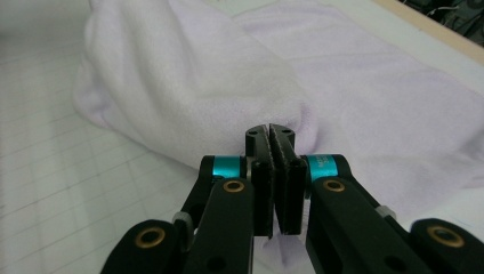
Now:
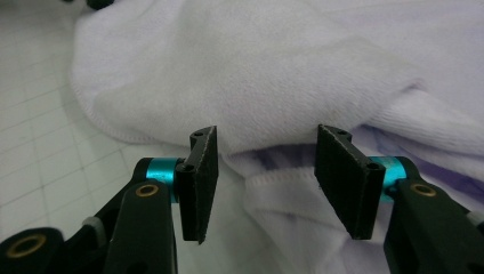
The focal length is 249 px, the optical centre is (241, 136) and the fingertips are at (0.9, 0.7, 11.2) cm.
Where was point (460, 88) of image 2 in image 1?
[384, 124]
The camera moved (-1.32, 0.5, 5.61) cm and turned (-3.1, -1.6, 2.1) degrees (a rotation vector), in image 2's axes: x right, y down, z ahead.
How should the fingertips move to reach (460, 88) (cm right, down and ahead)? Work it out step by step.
In image 1: (384, 124)
Lens distortion: small
Without the rotation = (384, 124) rotated by (3.1, 1.6, -2.1) degrees = (393, 105)
Disparity in x = 393 - 460 = -67 px
Pixels from centre = 393 - 241 = 152 px
Depth = (focal length · move right - pixels from centre · move ahead) / disparity = (249 · (-1.32) - 152 · 5.61) / (-67) = (-328.68 - 852.72) / (-67) = -1181.4 / (-67) = 17.6 cm
Right of the camera = (x - centre x) · depth / focal length = (460 - 241) · 17.6 / 249 = 15.5 cm
Down from the camera = (y - centre y) · depth / focal length = (88 - 136) · 17.6 / 249 = -3.4 cm
Offset = (right, down, depth) - fingertips = (15.5, -3.4, 17.6) - (0.9, 0.7, 11.2) = (14.6, -4.1, 6.4) cm
Between the fingers? no
